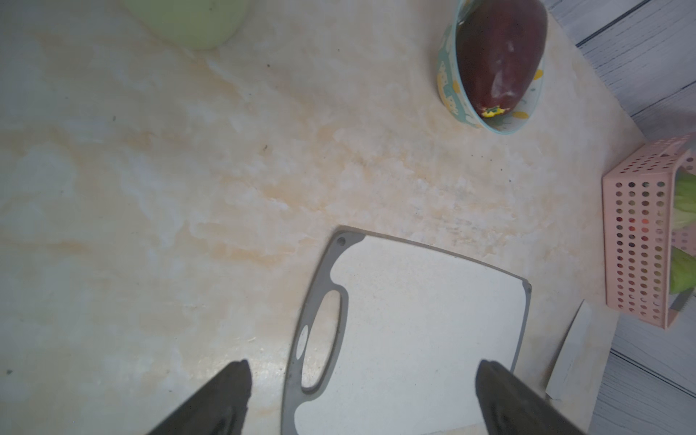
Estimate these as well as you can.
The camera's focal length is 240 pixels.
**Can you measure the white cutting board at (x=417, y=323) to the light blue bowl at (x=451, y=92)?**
About 22.1 cm.

